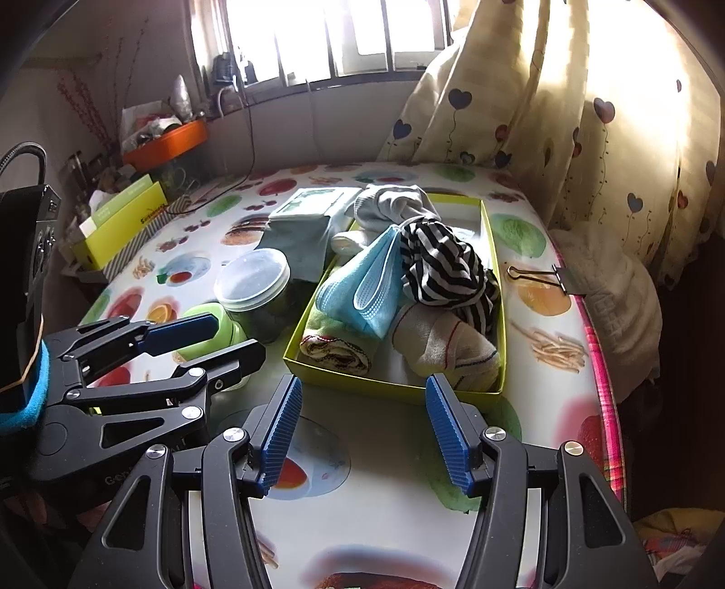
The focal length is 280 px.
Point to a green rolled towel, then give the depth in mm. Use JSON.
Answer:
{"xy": [335, 340], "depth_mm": 187}

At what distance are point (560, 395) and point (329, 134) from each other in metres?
0.71

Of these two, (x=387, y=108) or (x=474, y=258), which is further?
(x=387, y=108)

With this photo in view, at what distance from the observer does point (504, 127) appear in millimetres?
422

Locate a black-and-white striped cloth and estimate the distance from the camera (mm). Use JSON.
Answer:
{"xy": [444, 267], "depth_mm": 167}

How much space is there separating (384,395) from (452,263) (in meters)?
0.10

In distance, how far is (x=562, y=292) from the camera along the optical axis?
0.804 ft

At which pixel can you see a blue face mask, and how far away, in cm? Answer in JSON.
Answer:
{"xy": [367, 290], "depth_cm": 19.0}

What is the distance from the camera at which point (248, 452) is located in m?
0.07

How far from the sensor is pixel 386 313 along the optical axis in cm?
18.4

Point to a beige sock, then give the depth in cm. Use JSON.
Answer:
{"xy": [444, 345], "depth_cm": 16.5}

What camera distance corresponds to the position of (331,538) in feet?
0.42

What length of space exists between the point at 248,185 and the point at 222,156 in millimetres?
241

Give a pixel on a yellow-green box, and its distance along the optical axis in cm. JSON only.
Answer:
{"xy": [390, 388], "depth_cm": 17.0}

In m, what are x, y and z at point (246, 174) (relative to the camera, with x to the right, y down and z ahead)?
(-0.324, -0.374, 0.670)

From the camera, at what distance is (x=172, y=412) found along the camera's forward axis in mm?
77

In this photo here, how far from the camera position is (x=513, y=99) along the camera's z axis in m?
0.37

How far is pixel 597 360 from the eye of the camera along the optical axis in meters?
0.18

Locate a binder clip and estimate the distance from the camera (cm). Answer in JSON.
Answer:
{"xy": [574, 282], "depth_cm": 25.1}

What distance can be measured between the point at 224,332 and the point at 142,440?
132mm

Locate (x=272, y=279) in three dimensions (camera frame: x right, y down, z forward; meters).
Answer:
(-0.072, -0.023, 0.215)

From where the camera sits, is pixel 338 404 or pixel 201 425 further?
pixel 338 404

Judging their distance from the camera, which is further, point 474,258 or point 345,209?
point 345,209
